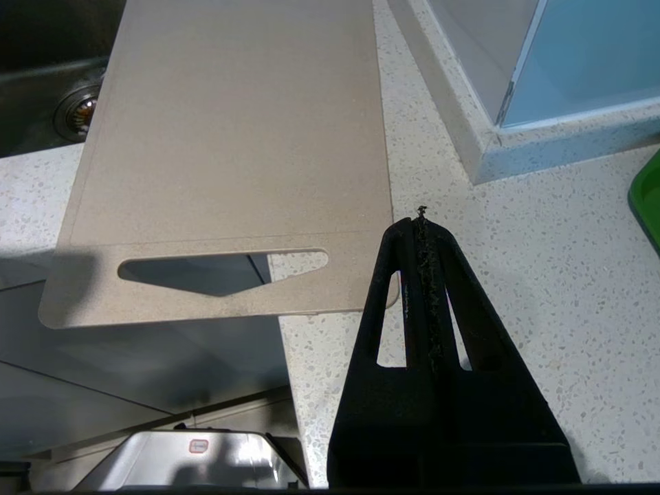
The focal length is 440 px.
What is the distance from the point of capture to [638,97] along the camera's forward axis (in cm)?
32.6

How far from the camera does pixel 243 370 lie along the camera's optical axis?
33.02 inches

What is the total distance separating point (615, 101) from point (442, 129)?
136mm

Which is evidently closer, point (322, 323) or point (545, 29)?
point (545, 29)

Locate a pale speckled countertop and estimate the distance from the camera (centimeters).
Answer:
(551,331), 29.4 centimeters

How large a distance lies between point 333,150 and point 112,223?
0.599ft

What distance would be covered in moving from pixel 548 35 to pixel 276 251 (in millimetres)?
231

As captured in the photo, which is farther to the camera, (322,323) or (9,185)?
(9,185)

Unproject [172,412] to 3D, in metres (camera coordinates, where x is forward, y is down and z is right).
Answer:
(0.977, 0.351, -0.333)

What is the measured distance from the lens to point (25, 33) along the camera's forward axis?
709mm

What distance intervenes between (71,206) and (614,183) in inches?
17.36

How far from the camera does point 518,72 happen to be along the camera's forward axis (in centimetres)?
28.0

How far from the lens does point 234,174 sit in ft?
1.228

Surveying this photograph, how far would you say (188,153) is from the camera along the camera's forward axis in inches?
15.28

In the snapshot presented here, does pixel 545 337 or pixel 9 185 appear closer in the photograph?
pixel 545 337

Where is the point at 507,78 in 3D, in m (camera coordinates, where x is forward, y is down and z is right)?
(0.288, -0.113, 0.118)

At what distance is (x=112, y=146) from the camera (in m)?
0.399

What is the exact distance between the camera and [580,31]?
259mm
